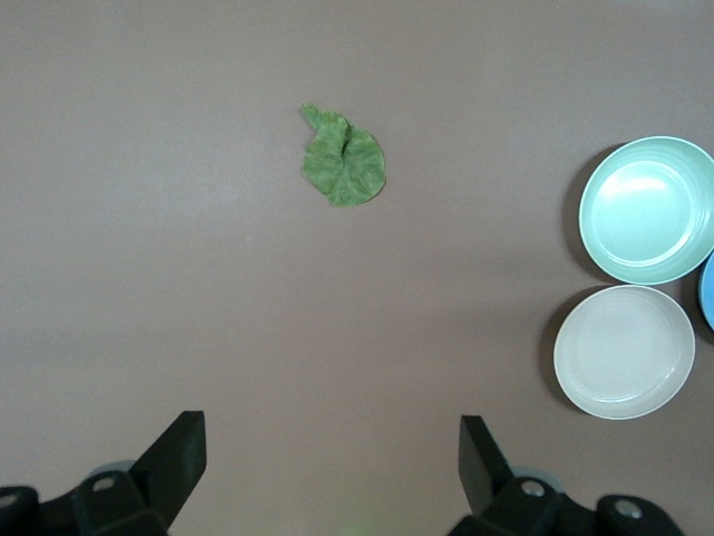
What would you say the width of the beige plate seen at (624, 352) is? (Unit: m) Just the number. 0.198
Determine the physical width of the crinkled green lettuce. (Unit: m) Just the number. 0.107
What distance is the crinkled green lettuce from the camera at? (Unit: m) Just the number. 0.588
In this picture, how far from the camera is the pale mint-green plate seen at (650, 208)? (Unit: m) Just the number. 0.592
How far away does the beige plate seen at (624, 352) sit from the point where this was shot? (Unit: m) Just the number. 0.623
